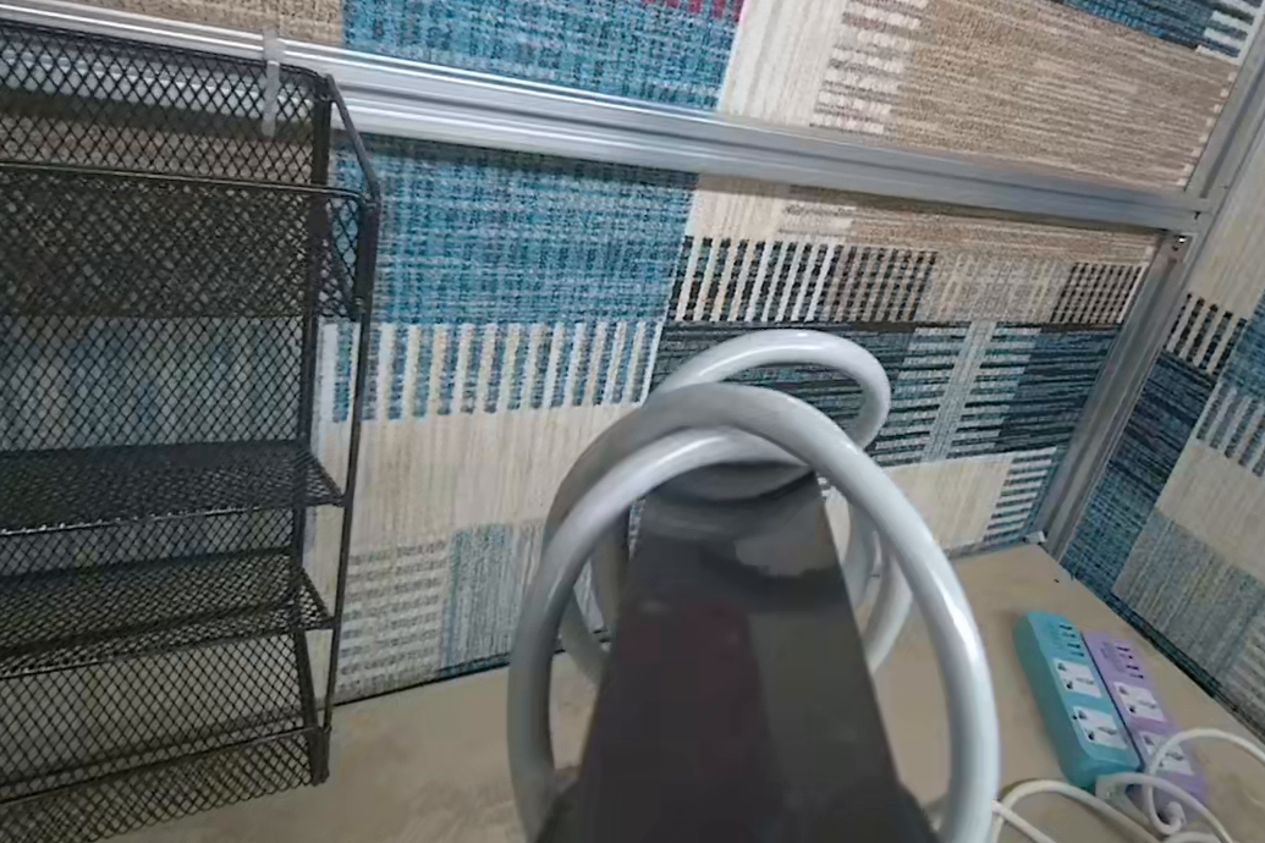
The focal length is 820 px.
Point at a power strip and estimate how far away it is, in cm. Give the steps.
Position in the image: (1066, 687)
Edges: (1036, 613), (1104, 774)
Apparent size = √((1104 − 1036)² + (774 − 613)²) = 175 px
Actual size ≈ 14.3 cm
Depth = focal length × actual size ÷ apparent size = 820 × 14.3 ÷ 175 = 67.0 cm
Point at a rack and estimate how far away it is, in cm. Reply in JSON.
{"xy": [7, 687], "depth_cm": 39.3}
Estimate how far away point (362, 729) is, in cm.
52.1
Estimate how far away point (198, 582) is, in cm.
42.9
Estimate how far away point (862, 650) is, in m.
0.095
